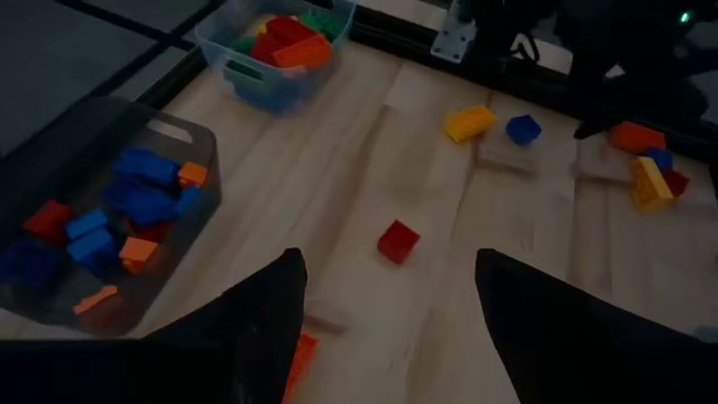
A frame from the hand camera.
How far into the scene is the spot at (294, 47), counting from the camera? I need it in inches. Answer: 17.2
How far into the scene is the spot at (166, 284), counting from the camera? I need it in inches. Answer: 13.3
How far into the scene is the spot at (460, 290), counting from the camera? I need it in inches. Answer: 14.7
How far into the scene is the spot at (311, 339), counting from the camera? I need it in inches. Answer: 12.1
How far into the scene is the spot at (257, 115), counting from the camera? I need it in inches. Answer: 18.6
